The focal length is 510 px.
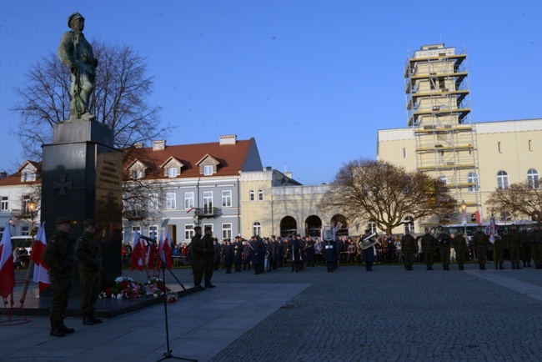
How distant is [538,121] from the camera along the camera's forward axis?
5447 centimetres

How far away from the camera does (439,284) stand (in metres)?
15.7

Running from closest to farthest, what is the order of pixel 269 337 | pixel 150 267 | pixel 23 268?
pixel 269 337
pixel 150 267
pixel 23 268

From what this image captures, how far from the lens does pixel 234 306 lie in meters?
11.8

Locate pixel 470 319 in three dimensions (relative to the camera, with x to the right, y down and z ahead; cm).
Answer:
(370, 256, 946)

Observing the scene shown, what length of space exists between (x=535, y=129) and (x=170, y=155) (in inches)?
1626

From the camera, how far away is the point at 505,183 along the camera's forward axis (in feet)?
178

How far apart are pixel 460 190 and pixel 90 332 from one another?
51.8m

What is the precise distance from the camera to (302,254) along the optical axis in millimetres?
24891

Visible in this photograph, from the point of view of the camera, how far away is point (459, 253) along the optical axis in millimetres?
22391

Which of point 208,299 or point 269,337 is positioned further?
point 208,299

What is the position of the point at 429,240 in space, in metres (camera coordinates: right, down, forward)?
(7.24, 2.72, 23.27)

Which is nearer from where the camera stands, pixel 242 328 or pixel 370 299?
pixel 242 328

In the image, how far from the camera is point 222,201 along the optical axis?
183ft

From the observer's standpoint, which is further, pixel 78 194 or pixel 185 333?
pixel 78 194

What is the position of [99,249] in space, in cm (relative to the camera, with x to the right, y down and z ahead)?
(-328, 132, 976)

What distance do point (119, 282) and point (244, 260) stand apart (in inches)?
633

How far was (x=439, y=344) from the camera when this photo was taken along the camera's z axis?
294 inches

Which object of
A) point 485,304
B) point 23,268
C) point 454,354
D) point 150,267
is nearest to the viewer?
point 454,354

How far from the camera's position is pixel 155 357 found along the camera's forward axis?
22.9 feet

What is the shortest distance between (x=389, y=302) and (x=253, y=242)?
12684 mm

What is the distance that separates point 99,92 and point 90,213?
20741 millimetres

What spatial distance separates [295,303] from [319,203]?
40434mm
